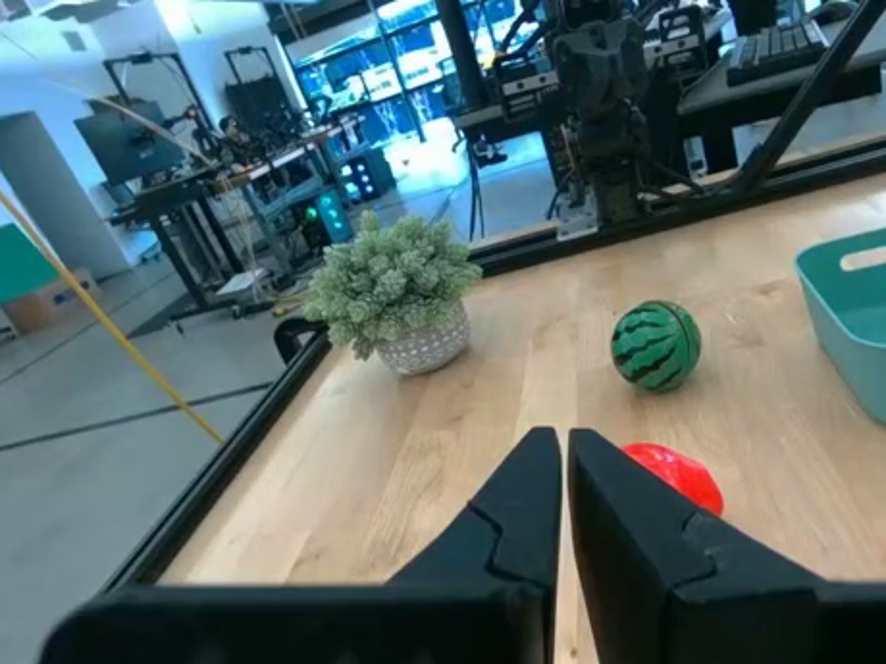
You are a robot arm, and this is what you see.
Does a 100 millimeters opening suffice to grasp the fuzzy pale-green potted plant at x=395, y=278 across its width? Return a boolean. false
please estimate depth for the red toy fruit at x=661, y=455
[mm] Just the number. 319
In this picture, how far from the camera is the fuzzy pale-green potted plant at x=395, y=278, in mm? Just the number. 516
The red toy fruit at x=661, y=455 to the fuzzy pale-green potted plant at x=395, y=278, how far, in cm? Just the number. 28.5
